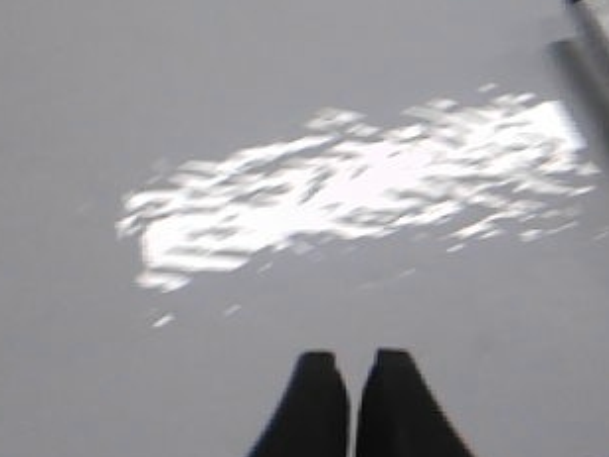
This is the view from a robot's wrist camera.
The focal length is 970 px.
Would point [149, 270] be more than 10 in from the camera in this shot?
yes
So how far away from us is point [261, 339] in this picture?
~12.3 in
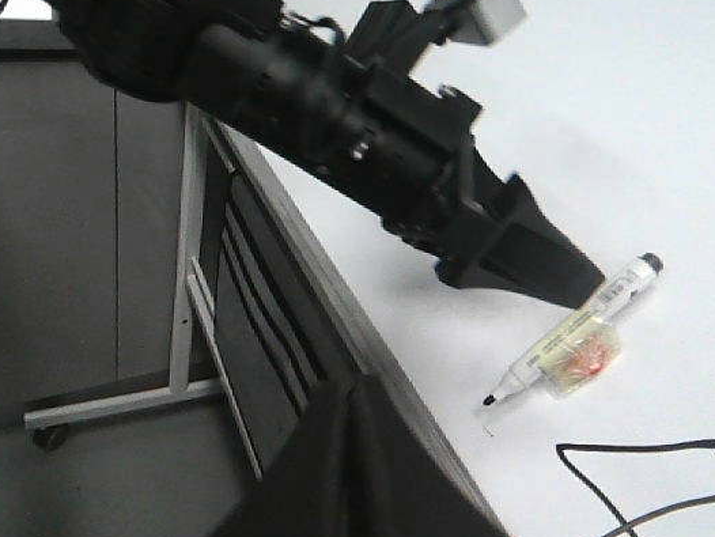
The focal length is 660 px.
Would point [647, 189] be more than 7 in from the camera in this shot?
yes
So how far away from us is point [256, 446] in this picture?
~35.1 in
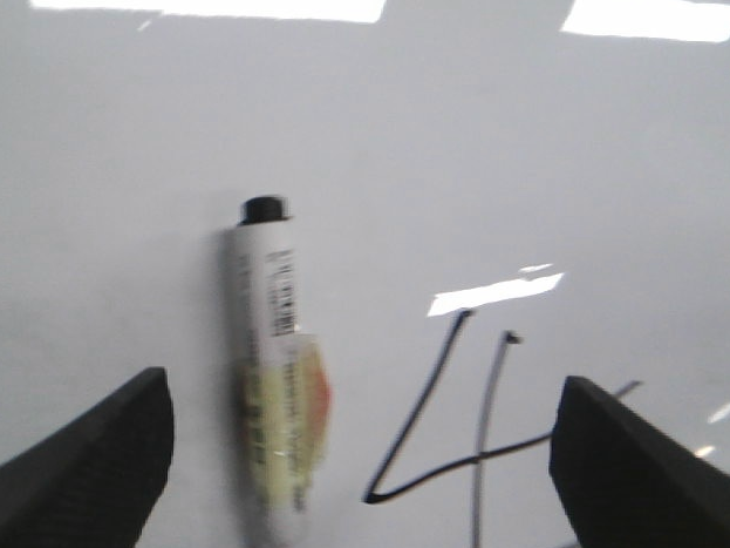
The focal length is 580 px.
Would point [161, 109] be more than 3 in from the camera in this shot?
yes
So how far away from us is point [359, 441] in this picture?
~8.9 in
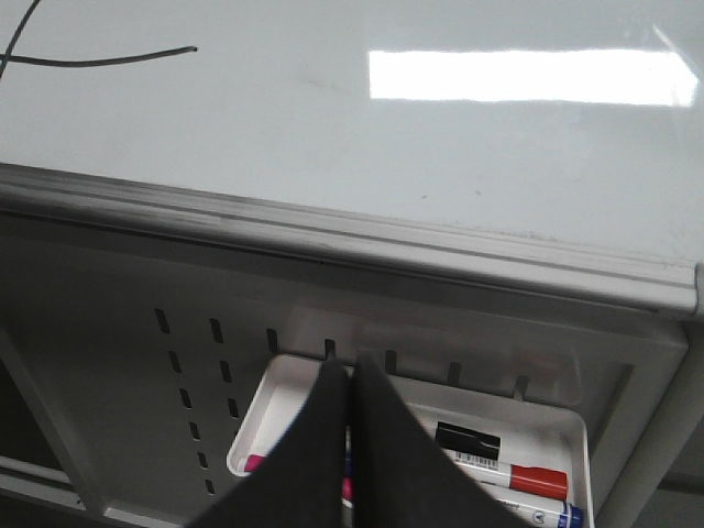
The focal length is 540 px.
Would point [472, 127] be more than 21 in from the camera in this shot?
no
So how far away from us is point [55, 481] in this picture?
~23.3 in
